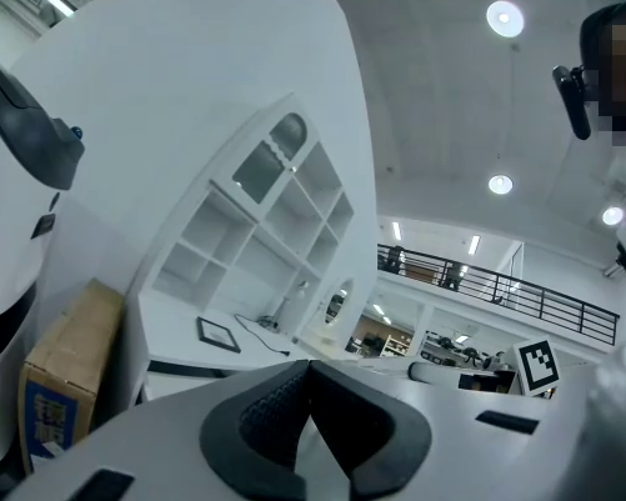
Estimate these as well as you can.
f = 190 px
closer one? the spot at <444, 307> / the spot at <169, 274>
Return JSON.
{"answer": "spot at <169, 274>"}
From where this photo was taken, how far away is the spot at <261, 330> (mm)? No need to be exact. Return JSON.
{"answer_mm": 1095}
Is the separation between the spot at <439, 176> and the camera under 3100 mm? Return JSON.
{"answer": false}
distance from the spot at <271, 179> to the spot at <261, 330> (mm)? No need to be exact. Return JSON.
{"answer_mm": 884}
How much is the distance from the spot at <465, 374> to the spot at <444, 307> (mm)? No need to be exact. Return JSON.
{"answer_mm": 4592}
